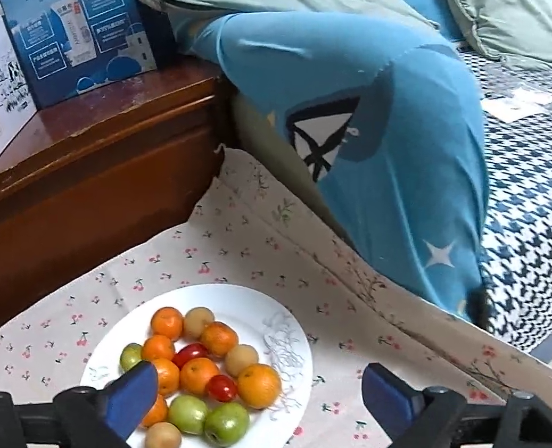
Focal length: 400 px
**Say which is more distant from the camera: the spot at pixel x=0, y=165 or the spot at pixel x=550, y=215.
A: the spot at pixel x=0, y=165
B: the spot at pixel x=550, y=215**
A

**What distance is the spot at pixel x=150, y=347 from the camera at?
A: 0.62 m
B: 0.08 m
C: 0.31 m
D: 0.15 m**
C

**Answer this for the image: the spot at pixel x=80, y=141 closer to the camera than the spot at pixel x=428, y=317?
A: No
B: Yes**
A

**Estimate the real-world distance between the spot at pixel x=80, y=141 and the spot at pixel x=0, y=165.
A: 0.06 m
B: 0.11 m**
B

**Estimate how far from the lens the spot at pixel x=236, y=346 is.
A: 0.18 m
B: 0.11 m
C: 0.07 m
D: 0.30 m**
D

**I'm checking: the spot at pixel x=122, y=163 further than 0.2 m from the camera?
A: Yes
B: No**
A

